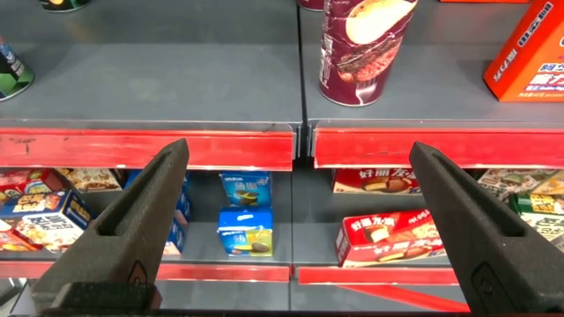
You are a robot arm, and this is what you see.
Q1. Which one is closer up, pixel x=43, y=141 or the purple can seen at x=361, y=44?
A1. purple can seen at x=361, y=44

Q2. How far do you reckon pixel x=64, y=25 is from the purple can seen at x=361, y=44, in centimetres?
A2. 40.1

Q3. Distance of pixel x=215, y=114 from camera < 62 cm? Write 1 for yes and 0 for no.
A3. 1

Q4. How far back from the lens is pixel x=172, y=271, in centimetres?
A4. 54.6

Q5. Depth reading at pixel x=64, y=25, in centimetres?
A5. 39.0

